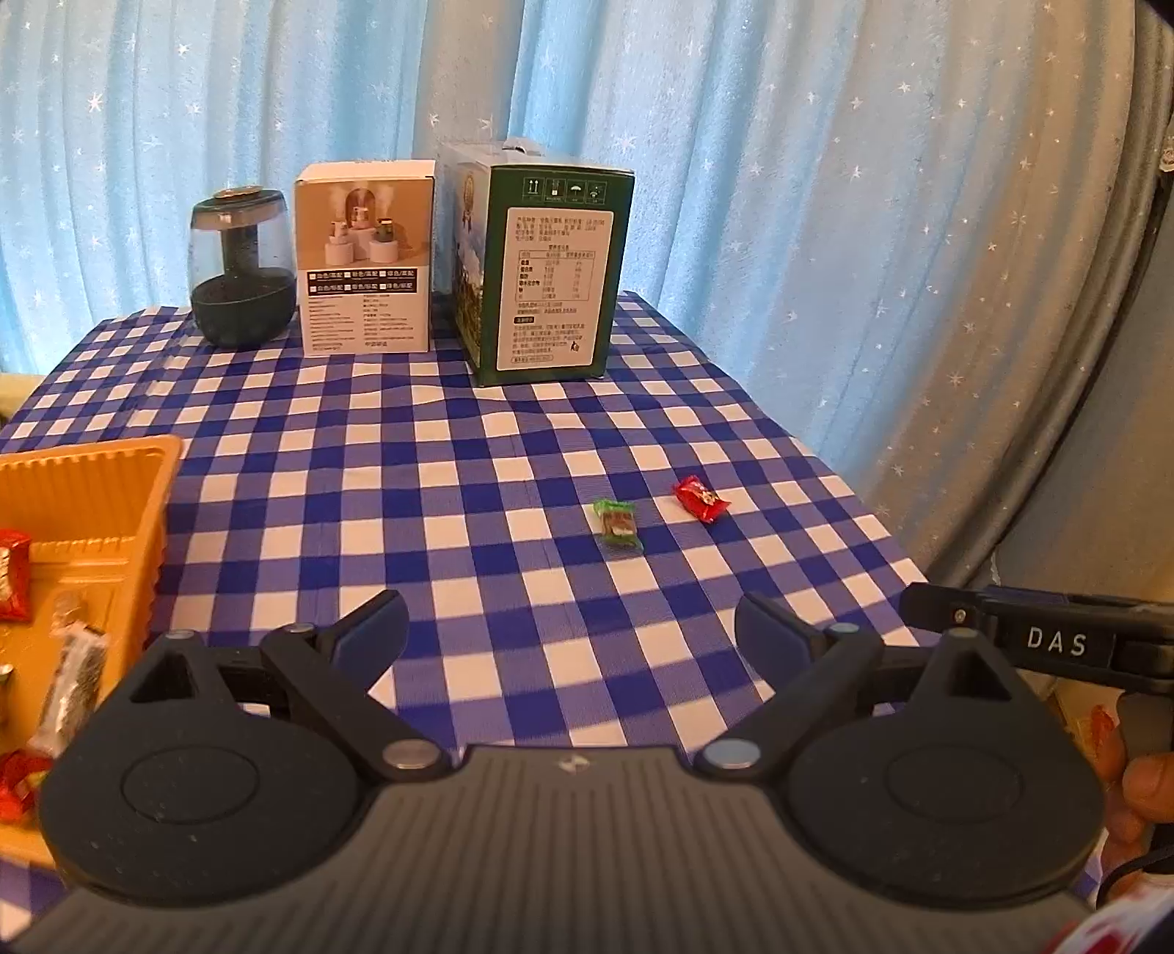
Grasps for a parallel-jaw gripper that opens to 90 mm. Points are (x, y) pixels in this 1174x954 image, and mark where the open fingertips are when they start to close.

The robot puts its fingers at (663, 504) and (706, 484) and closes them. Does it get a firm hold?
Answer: Yes

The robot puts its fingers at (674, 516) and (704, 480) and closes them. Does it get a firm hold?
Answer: Yes

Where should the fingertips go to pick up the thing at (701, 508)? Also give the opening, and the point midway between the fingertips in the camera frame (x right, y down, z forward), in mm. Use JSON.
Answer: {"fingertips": [[671, 476], [740, 524]], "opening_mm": 67, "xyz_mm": [100, 27, 408]}

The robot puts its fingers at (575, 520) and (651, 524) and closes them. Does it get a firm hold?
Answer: Yes

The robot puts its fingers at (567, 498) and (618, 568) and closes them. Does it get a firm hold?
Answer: No

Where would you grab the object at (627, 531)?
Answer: [[582, 525], [646, 525]]

